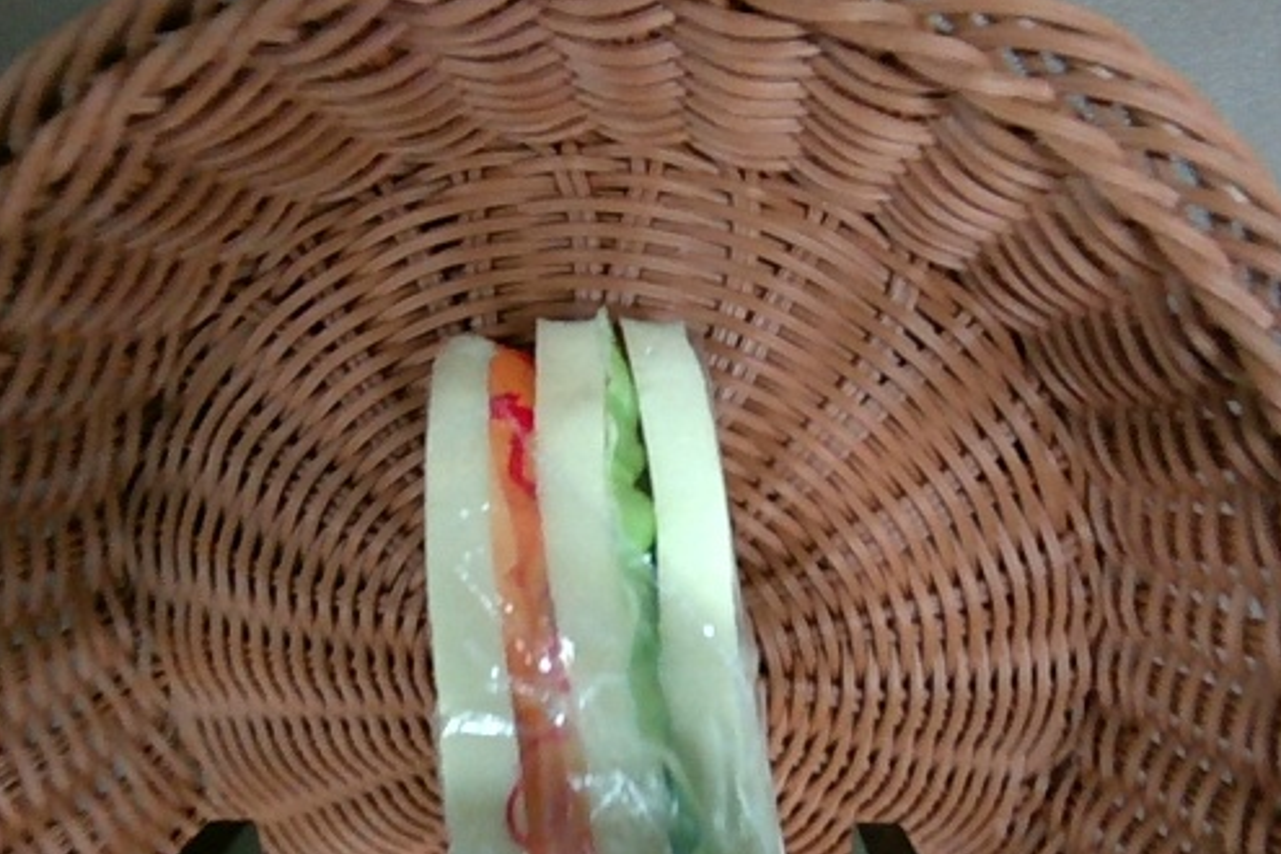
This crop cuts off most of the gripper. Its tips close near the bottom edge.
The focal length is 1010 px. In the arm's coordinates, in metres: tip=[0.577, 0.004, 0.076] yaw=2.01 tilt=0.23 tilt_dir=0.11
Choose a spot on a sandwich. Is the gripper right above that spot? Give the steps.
Sandwich: pixel (591, 759)
Spot straight below the gripper: (564, 836)
Error right in the image ≈ 0.006 m
Error up in the image ≈ 0.019 m
Image right, in the arm's axes = (cos(yaw), sin(yaw)) = (cos(2.01), sin(2.01)) = (-0.425, 0.905)
Image up, in the arm's axes = (-sin(yaw), cos(yaw)) = (-0.905, -0.425)
Move = error right · image right + error up · image up = 0.006 · (-0.425, 0.905) + 0.019 · (-0.905, -0.425) = (-0.020, -0.003) m
Target = tip + move = (0.577, 0.004) + (-0.020, -0.003) = (0.557, 0.001) m
Distance to move = √((-0.020)² + (-0.003)²) = 0.02022 m
Lined up (within 0.02 m)? 0.02022 ≥ 0.02, so no
